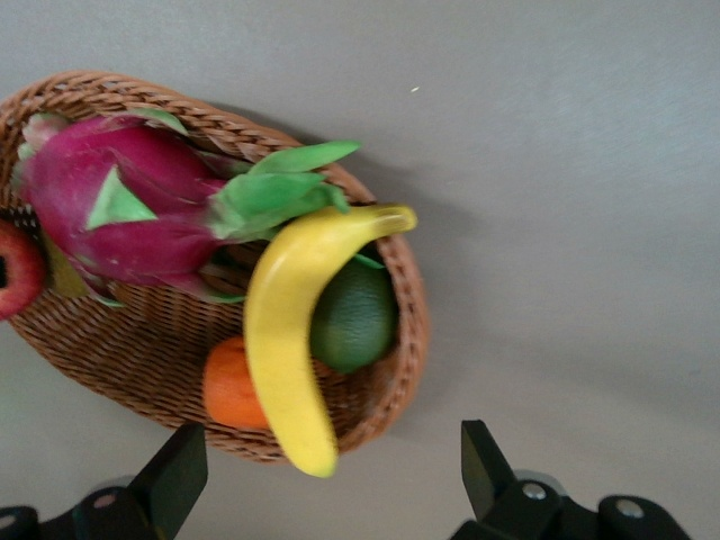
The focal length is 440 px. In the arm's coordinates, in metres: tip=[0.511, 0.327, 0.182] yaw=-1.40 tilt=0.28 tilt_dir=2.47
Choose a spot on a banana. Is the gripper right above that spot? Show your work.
Banana: at (308, 252)
Going straight down, the gripper lands at: (381, 314)
Gap right in the picture ~ -0.035 m
Gap up in the picture ~ 0.046 m
Picture right, in the arm's axes = (cos(yaw), sin(yaw)) = (cos(-1.40), sin(-1.40)) = (0.170, -0.985)
Picture up, in the arm's axes = (-sin(yaw), cos(yaw)) = (0.985, 0.170)
Move = gap right * picture right + gap up * picture up = -0.035 * (0.170, -0.985) + 0.046 * (0.985, 0.170) = (0.039, 0.042) m
Target = tip + move = (0.511, 0.327) + (0.039, 0.042) = (0.550, 0.369) m
Distance to move = sqrt(0.039**2 + 0.042**2) = 0.057 m
Lined up (within 0.02 m)? 0.057 >= 0.02, so no
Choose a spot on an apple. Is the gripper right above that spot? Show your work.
Apple: at (20, 258)
Going straight down, the gripper lands at: (381, 314)
Gap right in the picture ~ -0.254 m
Gap up in the picture ~ 0.029 m
Picture right, in the arm's axes = (cos(yaw), sin(yaw)) = (cos(-1.40), sin(-1.40)) = (0.170, -0.985)
Picture up, in the arm's axes = (-sin(yaw), cos(yaw)) = (0.985, 0.170)
Move = gap right * picture right + gap up * picture up = -0.254 * (0.170, -0.985) + 0.029 * (0.985, 0.170) = (-0.015, 0.255) m
Target = tip + move = (0.511, 0.327) + (-0.015, 0.255) = (0.496, 0.582) m
Distance to move = sqrt((-0.015)**2 + 0.255**2) = 0.255 m
Lined up (within 0.02 m)? 0.255 >= 0.02, so no
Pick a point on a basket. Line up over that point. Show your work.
Basket: at (138, 354)
Going straight down, the gripper lands at: (381, 314)
Gap right in the picture ~ -0.216 m
Gap up in the picture ~ -0.069 m
Picture right, in the arm's axes = (cos(yaw), sin(yaw)) = (cos(-1.40), sin(-1.40)) = (0.170, -0.985)
Picture up, in the arm's axes = (-sin(yaw), cos(yaw)) = (0.985, 0.170)
Move = gap right * picture right + gap up * picture up = -0.216 * (0.170, -0.985) + (-0.069) * (0.985, 0.170) = (-0.105, 0.201) m
Target = tip + move = (0.511, 0.327) + (-0.105, 0.201) = (0.406, 0.528) m
Distance to move = sqrt((-0.105)**2 + 0.201**2) = 0.227 m
Lined up to begin with (within 0.02 m)? 0.227 >= 0.02, so no
